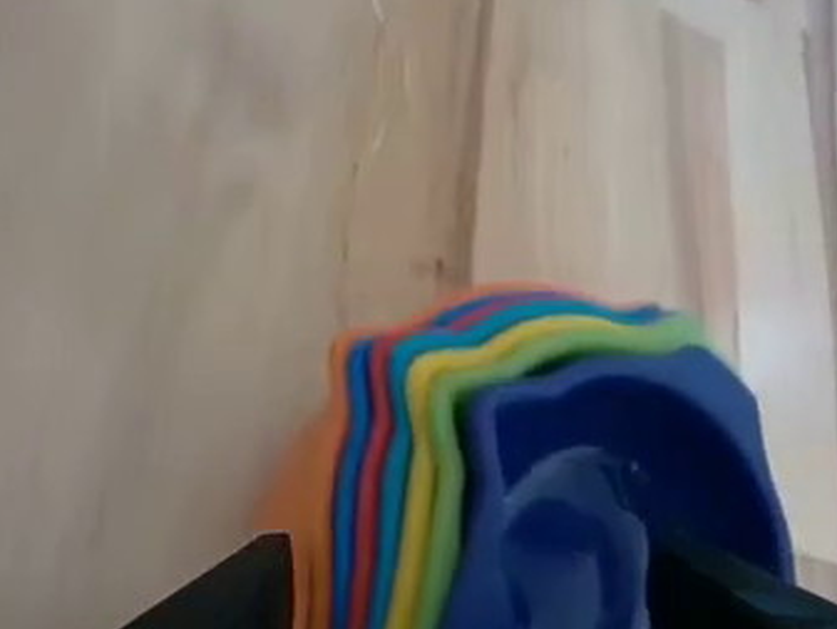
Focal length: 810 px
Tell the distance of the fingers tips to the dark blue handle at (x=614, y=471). Around 1.0 in
